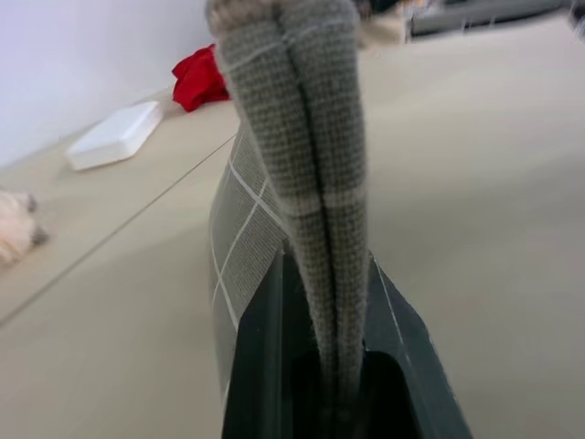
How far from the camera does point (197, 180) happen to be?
0.335 meters

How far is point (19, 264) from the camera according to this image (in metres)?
0.269

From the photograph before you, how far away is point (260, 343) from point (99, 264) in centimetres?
23.0

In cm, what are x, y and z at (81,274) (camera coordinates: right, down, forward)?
(-14.4, 3.7, 24.5)

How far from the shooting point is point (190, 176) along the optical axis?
13.64 inches

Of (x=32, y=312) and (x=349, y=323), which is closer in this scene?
(x=349, y=323)

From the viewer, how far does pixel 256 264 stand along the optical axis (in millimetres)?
104

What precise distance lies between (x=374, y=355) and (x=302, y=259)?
0.019m

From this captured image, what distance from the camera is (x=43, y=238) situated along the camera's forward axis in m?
0.300

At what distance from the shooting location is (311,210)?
0.183ft

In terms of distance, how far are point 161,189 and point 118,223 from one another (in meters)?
0.053

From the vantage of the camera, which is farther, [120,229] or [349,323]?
[120,229]

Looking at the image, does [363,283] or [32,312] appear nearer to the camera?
[363,283]

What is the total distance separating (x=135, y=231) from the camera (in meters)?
0.276

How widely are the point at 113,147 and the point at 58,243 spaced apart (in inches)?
6.55

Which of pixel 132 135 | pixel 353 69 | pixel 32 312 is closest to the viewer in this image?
pixel 353 69

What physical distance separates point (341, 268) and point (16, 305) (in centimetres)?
25.8

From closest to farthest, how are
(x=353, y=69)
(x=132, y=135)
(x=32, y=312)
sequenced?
(x=353, y=69) < (x=32, y=312) < (x=132, y=135)

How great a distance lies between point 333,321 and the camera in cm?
5.7

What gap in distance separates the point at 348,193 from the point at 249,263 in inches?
2.35

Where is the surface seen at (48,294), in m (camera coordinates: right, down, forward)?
(-0.160, 0.049, 0.233)

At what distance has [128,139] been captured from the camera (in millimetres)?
427

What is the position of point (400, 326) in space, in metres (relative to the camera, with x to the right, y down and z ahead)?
(0.019, 0.019, 0.063)
